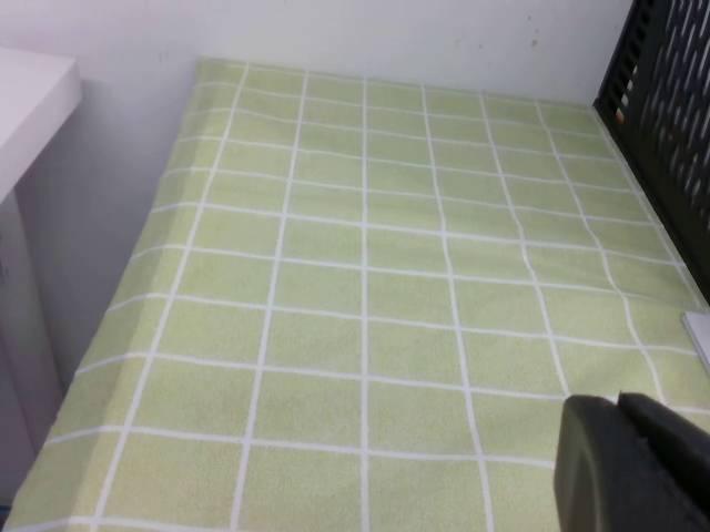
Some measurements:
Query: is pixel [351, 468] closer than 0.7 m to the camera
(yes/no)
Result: yes
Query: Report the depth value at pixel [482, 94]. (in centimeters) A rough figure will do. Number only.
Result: 59
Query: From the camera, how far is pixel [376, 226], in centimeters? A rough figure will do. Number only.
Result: 41
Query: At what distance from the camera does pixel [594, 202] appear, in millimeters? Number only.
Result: 473
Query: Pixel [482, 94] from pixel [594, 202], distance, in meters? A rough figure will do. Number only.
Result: 0.17
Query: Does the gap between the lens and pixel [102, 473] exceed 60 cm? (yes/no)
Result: no
